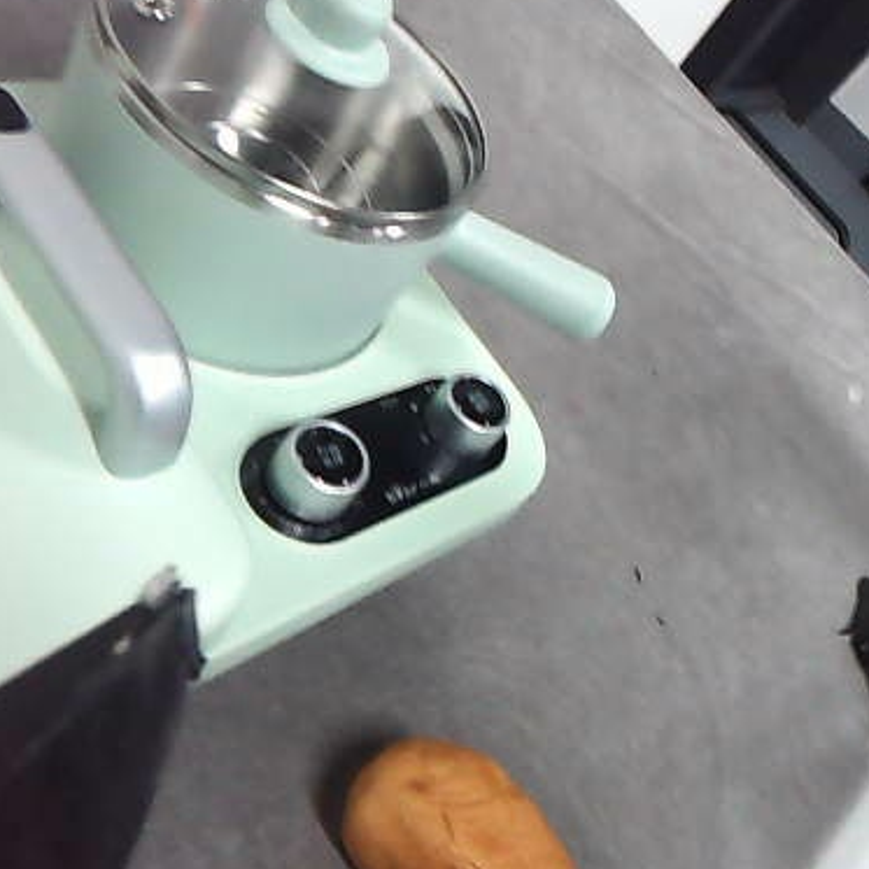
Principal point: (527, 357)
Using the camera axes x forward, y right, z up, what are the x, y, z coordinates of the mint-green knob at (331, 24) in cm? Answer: (37.8, -7.0, 11.9)
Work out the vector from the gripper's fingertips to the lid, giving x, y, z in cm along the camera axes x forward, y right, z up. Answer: (26.5, -9.8, 13.9)
